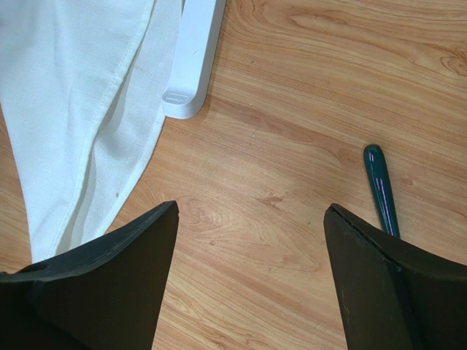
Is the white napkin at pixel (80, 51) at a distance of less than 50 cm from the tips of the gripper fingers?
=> yes
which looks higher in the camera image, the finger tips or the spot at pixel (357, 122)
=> the spot at pixel (357, 122)
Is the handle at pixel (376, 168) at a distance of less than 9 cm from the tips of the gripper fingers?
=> no
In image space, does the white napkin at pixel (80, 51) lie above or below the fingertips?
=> above
